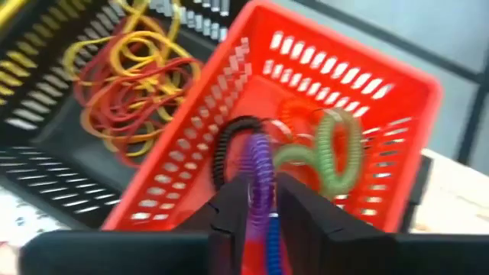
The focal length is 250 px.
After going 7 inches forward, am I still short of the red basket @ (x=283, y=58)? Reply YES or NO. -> NO.
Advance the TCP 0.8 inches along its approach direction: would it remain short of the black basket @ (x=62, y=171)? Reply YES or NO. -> YES.
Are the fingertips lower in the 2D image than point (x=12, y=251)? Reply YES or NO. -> NO.
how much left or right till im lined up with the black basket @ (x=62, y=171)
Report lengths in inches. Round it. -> 5 inches to the left.
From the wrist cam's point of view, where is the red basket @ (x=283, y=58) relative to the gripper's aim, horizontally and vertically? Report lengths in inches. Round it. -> 1 inch to the right and 2 inches up.
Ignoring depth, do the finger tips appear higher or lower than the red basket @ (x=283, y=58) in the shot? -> The finger tips are lower in the shot.
